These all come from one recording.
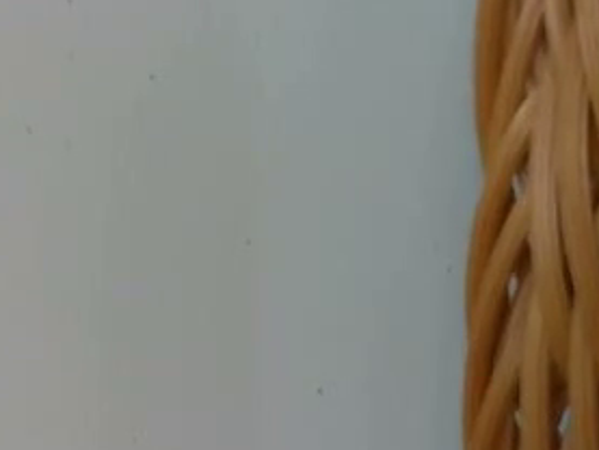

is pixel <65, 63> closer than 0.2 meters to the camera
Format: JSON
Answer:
{"estimate": false}
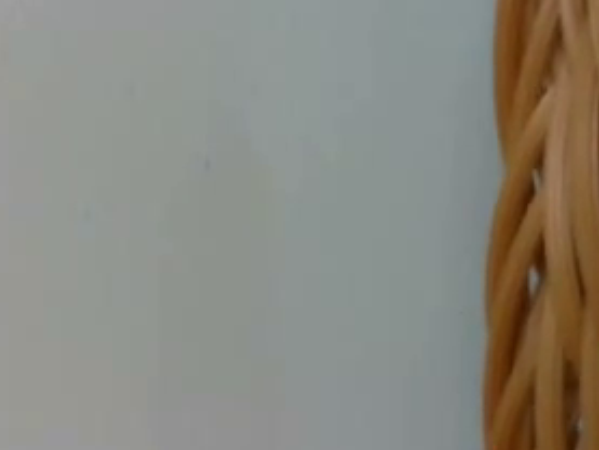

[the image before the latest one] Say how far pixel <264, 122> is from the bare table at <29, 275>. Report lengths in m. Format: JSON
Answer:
{"estimate_m": 0.062}
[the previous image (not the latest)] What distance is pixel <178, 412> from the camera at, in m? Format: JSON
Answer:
{"estimate_m": 0.266}
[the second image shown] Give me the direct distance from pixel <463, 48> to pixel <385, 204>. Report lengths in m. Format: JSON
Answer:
{"estimate_m": 0.042}
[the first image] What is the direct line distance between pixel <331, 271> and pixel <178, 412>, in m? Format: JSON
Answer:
{"estimate_m": 0.048}
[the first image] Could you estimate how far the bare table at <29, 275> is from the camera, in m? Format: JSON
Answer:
{"estimate_m": 0.246}
